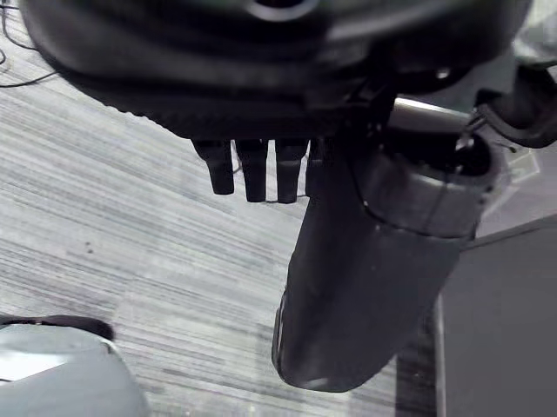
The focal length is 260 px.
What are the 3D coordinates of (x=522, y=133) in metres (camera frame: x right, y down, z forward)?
(0.464, -0.168, 0.533)

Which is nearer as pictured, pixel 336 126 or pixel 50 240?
pixel 336 126

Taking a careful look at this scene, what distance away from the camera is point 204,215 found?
2.150 ft

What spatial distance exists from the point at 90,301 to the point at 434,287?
632mm

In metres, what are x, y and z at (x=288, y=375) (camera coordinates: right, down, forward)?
(-0.001, 0.061, 0.101)

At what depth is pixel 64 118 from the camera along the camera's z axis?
0.61 meters

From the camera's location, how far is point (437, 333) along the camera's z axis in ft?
1.78

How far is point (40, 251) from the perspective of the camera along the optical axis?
1.667ft

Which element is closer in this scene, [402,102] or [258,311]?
[402,102]

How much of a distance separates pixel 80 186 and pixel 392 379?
888mm

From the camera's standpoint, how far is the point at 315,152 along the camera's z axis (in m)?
0.11

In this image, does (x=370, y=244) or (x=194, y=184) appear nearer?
(x=370, y=244)

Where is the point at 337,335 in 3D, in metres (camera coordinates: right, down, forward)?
(0.013, 0.034, 0.076)

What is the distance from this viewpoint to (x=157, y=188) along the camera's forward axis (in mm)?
635

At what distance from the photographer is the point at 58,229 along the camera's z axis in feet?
1.74

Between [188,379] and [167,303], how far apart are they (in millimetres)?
155

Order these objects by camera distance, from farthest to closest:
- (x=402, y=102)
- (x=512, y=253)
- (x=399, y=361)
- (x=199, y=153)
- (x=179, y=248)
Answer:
(x=399, y=361), (x=179, y=248), (x=512, y=253), (x=199, y=153), (x=402, y=102)

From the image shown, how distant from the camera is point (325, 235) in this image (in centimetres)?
6.7

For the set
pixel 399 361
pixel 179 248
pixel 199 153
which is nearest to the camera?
pixel 199 153

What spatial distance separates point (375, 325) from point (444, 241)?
30 mm

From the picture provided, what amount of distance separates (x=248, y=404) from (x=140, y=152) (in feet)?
2.05

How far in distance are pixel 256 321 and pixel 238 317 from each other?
4.2 centimetres

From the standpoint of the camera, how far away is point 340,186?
6.2cm
